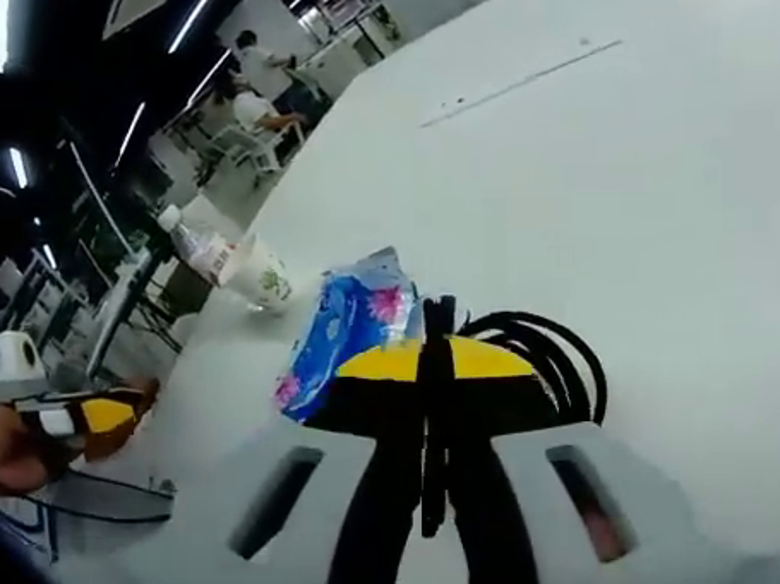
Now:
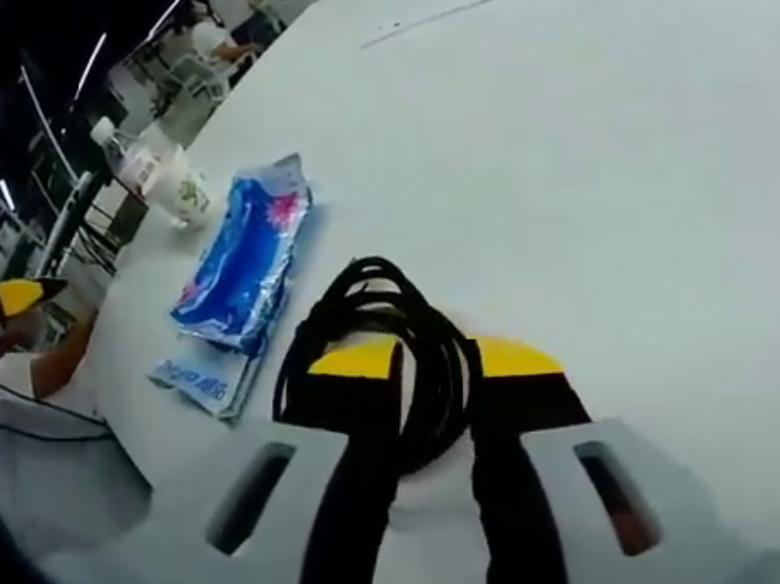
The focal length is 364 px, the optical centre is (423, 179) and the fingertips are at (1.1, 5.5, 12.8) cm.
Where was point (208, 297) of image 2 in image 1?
[318, 393]
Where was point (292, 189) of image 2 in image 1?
[393, 283]
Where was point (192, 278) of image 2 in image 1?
[289, 368]
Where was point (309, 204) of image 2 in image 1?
[415, 297]
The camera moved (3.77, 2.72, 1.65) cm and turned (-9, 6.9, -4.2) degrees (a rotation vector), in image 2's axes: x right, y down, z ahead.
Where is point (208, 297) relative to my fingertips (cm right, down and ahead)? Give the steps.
In image 1: (318, 393)
Lens distortion: too large to triangulate
Depth by eye ≈ 20.6 cm
Right of the camera ≈ -14.6 cm
Down from the camera ≈ 8.0 cm
Offset = (right, down, depth) − fingertips = (-14.6, 8.0, 20.6) − (1.1, 5.5, 12.8) = (-15.7, 2.5, 7.8) cm
Would the fingertips close on that exact spot? no
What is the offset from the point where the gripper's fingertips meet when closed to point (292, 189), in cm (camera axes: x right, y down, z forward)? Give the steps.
In image 1: (393, 283)
Lens distortion: too large to triangulate
Depth by eye ≈ 26.8 cm
Right of the camera ≈ -10.1 cm
Down from the camera ≈ 0.8 cm
Offset = (right, down, depth) − fingertips = (-10.1, 0.8, 26.8) − (1.1, 5.5, 12.8) = (-11.2, -4.7, 14.0) cm
Would the fingertips close on that exact spot? no
